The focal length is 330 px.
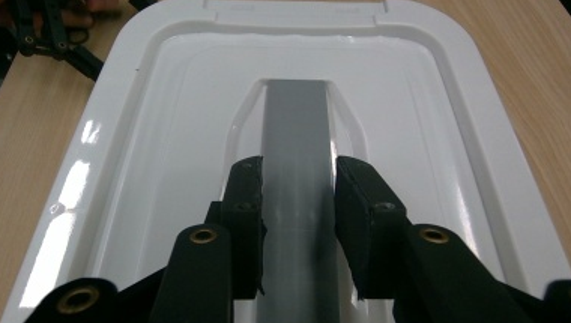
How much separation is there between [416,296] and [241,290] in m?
0.041

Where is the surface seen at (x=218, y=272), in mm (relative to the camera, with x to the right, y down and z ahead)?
(-13, 21, 60)

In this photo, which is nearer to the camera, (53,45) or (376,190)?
(376,190)

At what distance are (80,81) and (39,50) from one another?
5.7 centimetres

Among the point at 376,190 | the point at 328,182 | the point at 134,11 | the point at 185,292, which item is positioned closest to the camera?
the point at 185,292

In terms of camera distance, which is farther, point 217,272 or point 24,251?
point 24,251

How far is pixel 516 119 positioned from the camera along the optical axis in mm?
302

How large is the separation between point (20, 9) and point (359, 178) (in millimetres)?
301

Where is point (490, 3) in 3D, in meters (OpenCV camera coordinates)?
(0.234, -0.180, 0.383)

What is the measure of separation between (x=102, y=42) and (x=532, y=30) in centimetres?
45.9

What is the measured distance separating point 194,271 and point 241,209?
20 mm

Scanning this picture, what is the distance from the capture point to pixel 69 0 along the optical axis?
0.312 m

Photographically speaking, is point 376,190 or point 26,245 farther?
point 26,245

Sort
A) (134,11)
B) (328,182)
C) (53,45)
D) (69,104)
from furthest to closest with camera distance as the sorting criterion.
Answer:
1. (134,11)
2. (69,104)
3. (53,45)
4. (328,182)

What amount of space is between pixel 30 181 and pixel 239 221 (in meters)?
0.266

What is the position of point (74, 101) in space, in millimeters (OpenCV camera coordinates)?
(-197, -56, 295)

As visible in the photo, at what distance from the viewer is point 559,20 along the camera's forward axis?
1.219ft

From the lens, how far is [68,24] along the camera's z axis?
32.6 centimetres

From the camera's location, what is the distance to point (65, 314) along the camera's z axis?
0.052 m

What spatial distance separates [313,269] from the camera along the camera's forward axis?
0.094 meters

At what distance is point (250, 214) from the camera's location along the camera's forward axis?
0.249 ft

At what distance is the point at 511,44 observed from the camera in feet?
1.151

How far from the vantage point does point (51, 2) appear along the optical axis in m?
0.261
